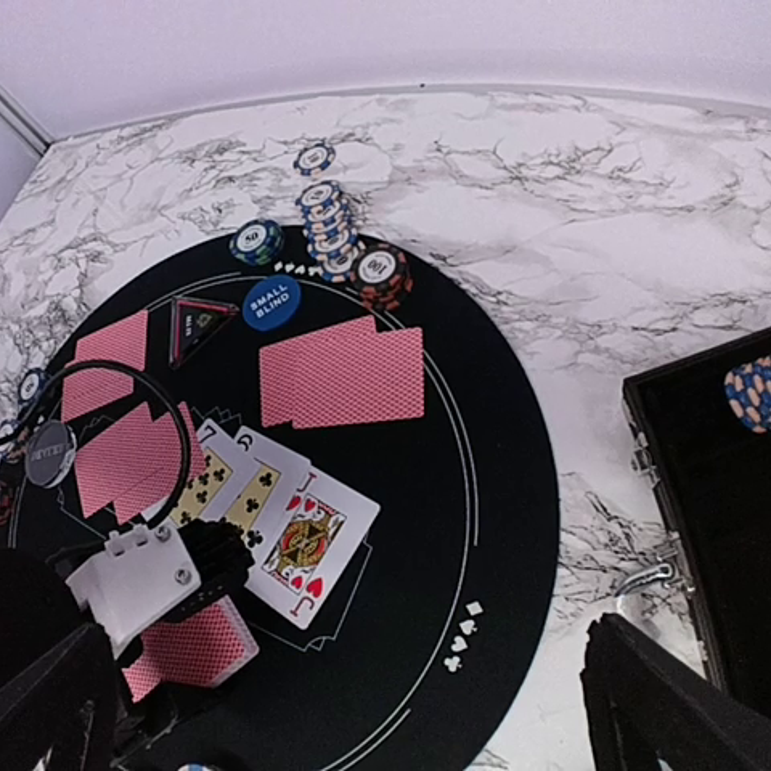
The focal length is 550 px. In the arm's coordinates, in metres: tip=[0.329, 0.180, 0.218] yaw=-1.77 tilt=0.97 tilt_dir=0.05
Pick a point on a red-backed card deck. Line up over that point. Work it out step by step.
Red-backed card deck: pixel (196, 651)
Where the gripper would land: (479, 644)
Offset right in the picture ≈ -0.153 m
Offset up in the picture ≈ -0.003 m
Picture right, in the arm's axes = (cos(yaw), sin(yaw)) = (cos(-1.77), sin(-1.77)) = (-0.198, -0.980)
Picture up, in the arm's axes = (-sin(yaw), cos(yaw)) = (0.980, -0.198)
Move = offset right × picture right + offset up × picture up = -0.153 × (-0.198, -0.980) + (-0.003) × (0.980, -0.198) = (0.027, 0.151) m
New position = tip + move = (0.329, 0.180) + (0.027, 0.151) = (0.356, 0.331) m
Distance to move = √(0.027² + 0.151²) = 0.153 m
Already lined up (within 0.02 m)? 0.153 ≥ 0.02, so no
